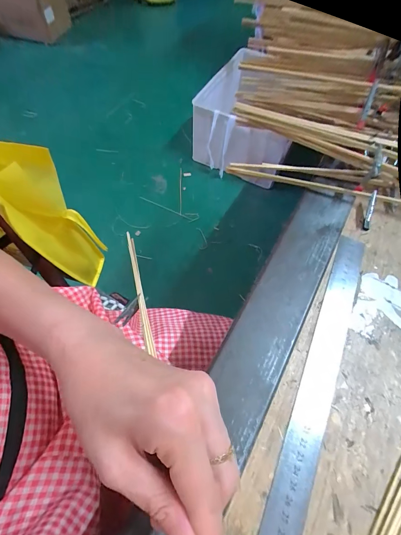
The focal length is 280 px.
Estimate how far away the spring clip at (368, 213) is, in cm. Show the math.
Edges: (374, 190), (364, 231)
Real size ≈ 4.9 cm
Size in pixels = √((374 - 364)² + (231 - 190)²) = 42 px
Distance = focal length × real size / size in pixels = 280 × 4.9 / 42 = 32.7 cm
